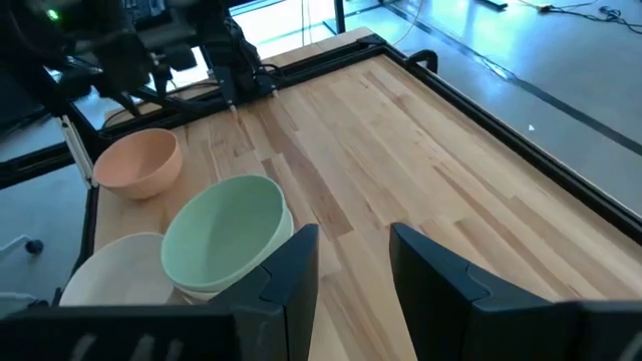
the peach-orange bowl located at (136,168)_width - 15 cm
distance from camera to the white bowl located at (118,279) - 47 cm
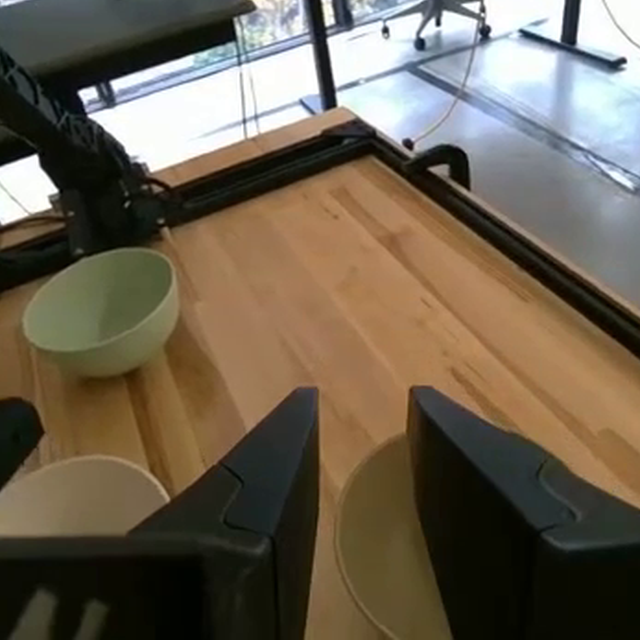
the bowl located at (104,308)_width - 15 cm
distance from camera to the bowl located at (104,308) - 64 cm
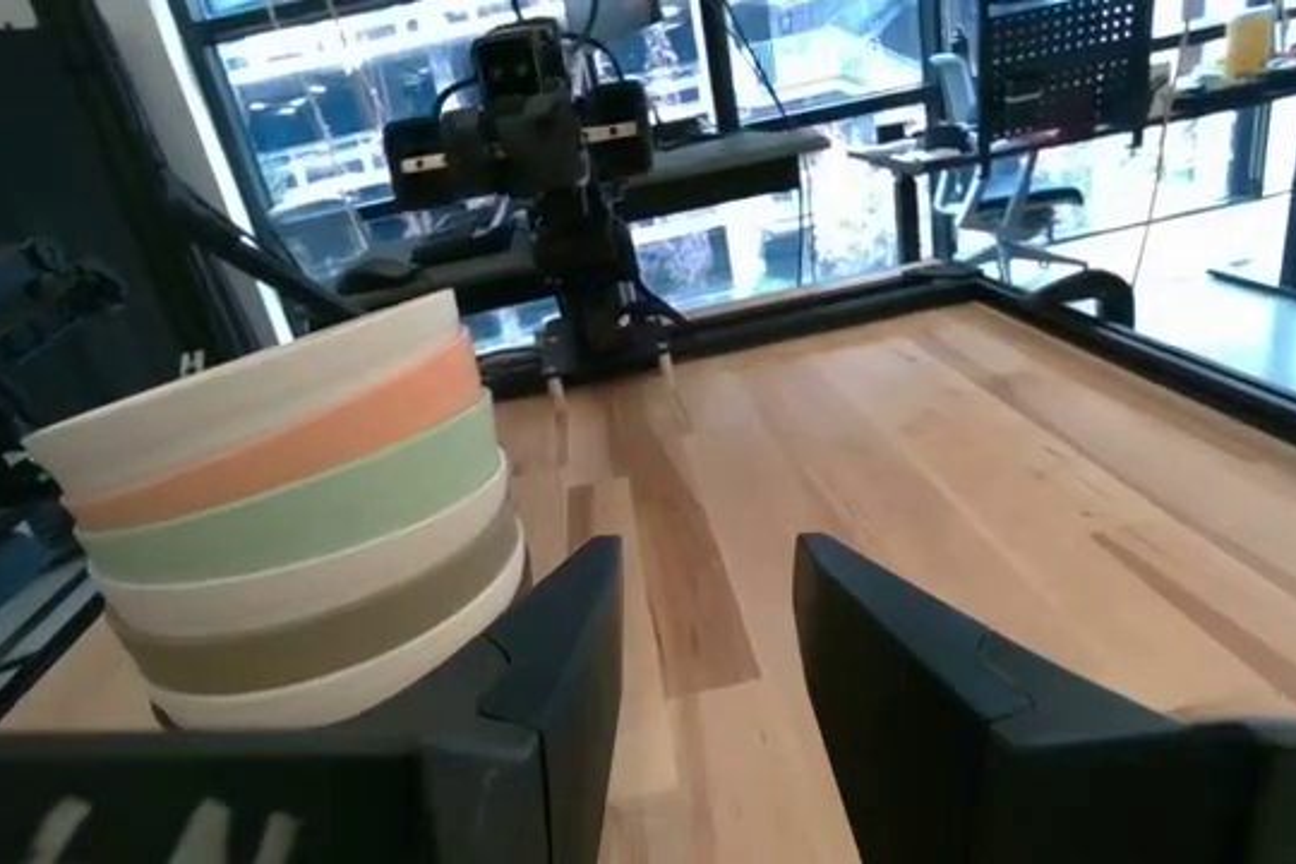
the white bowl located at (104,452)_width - 2 cm
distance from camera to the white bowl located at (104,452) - 22 cm
